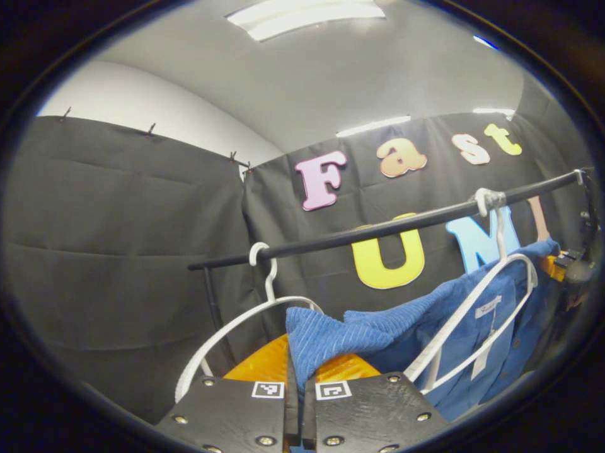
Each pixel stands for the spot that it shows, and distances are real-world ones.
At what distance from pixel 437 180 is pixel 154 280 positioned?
1277mm

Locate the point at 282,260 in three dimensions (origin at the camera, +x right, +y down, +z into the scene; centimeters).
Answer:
(-9.4, 18.5, 93.9)

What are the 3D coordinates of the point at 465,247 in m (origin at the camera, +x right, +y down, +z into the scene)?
(0.605, 0.085, 0.563)

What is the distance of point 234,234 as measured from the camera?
1.034 metres

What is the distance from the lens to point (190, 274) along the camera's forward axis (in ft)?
2.413

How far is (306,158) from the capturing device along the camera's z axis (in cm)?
110.2

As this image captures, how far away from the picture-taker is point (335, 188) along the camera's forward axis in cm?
98.3

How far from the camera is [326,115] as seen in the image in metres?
2.183

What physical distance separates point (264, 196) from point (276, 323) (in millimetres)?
780

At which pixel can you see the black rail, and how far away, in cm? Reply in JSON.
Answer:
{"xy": [384, 229], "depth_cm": 21.1}

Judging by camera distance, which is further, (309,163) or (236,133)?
(236,133)

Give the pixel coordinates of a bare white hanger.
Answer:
(245, 321)

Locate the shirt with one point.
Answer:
[430, 316]

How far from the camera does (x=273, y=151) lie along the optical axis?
8.192 ft

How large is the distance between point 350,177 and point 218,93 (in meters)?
1.769

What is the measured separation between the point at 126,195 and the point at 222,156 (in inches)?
29.08

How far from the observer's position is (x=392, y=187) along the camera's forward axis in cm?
85.3

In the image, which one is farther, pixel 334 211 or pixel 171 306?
pixel 334 211

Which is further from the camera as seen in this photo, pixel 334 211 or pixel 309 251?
pixel 334 211

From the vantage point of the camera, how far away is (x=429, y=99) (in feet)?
5.467
